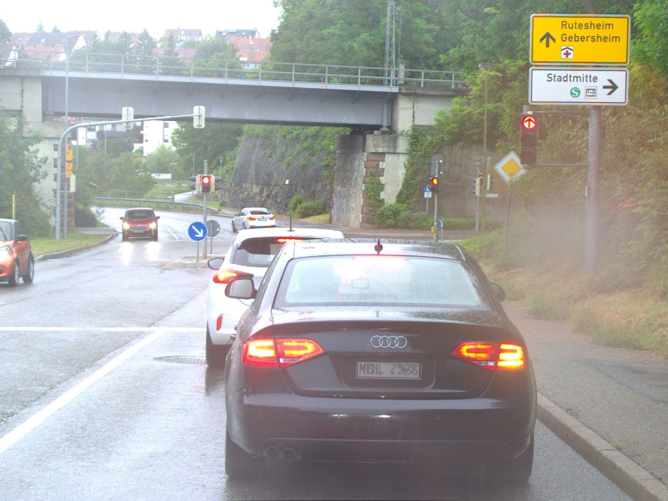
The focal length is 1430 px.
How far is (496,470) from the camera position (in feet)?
24.5

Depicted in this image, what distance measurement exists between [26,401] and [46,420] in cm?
129

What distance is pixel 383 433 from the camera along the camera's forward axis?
7.40 metres

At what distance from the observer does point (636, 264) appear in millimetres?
20611

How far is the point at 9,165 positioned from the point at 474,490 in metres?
60.0

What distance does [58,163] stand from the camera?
7862cm

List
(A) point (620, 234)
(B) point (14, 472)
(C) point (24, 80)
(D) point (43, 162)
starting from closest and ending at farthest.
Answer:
(B) point (14, 472) < (A) point (620, 234) < (D) point (43, 162) < (C) point (24, 80)

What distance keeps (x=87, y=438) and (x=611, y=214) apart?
55.1 ft

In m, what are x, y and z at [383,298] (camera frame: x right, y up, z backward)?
(0.26, -0.25, -7.53)

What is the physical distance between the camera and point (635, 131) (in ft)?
84.6

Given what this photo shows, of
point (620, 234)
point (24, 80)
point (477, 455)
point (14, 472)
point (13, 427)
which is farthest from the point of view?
point (24, 80)

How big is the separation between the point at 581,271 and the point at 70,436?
18.0 meters

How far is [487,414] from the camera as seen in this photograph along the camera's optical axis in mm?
7406

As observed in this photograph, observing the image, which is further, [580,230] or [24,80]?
[24,80]

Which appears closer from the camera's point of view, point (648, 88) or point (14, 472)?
point (14, 472)

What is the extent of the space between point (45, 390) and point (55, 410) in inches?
49.9

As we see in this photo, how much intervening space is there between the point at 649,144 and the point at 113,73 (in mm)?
57166

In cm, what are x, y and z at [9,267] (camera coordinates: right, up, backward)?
(-738, -39, -3257)

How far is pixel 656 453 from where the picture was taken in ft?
29.7

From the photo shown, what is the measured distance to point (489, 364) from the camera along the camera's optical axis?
24.6 feet

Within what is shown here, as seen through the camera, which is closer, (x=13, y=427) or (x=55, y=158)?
(x=13, y=427)

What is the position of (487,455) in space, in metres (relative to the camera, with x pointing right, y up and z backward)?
(0.79, -1.05, -7.36)

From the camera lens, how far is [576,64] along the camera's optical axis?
23.0 metres
